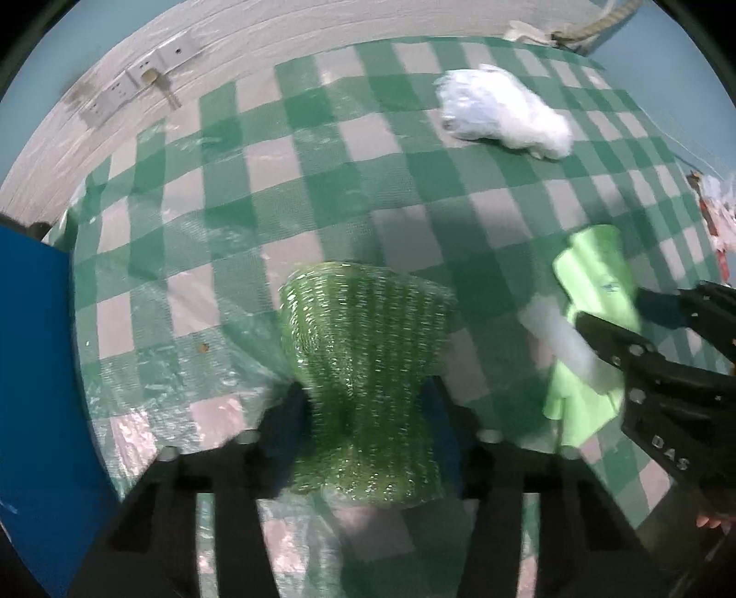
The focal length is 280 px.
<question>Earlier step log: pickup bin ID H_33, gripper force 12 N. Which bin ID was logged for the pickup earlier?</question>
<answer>The logged pickup bin ID was H_33.</answer>
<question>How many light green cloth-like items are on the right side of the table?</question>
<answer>There is one light green item on the right side.</answer>
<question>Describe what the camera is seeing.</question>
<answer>A wrist view of black gripper jaws over a shiny green ribbed item on a checked cloth, with a white bundle behind it and another black robot arm by a light green item on the right.</answer>
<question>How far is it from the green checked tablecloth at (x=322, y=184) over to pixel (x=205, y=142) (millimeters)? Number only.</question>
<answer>92</answer>
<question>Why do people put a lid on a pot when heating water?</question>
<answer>The lid traps heat and steam, so the water boils faster.</answer>
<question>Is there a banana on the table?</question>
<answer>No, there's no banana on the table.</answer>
